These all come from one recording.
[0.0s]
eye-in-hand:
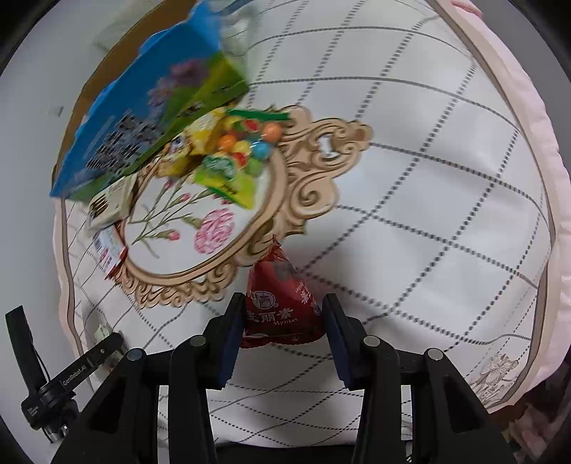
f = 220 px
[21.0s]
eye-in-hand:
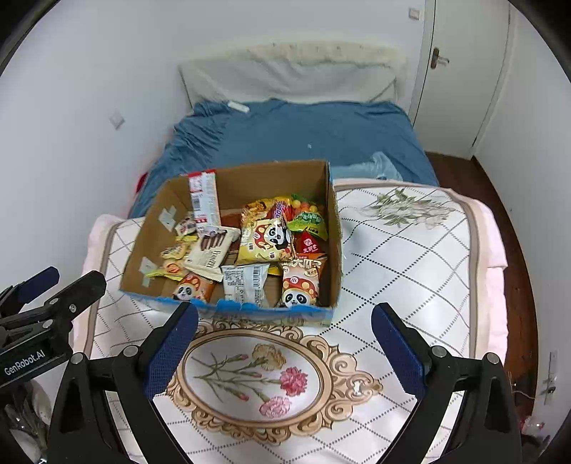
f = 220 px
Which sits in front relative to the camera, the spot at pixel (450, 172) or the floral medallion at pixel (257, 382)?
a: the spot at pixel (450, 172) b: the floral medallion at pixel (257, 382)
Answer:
b
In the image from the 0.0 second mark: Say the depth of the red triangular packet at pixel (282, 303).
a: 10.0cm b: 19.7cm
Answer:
a
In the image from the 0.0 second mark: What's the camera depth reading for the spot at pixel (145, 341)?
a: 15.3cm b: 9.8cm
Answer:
a
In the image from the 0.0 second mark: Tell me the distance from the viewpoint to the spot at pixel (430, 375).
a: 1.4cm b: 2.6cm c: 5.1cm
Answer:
c
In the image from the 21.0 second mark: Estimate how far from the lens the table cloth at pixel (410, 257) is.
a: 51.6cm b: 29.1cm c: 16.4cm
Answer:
b
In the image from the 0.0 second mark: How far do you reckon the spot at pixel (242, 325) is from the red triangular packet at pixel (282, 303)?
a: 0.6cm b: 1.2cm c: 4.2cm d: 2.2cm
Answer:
d
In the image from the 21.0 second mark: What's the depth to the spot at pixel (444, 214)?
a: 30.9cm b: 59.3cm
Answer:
a
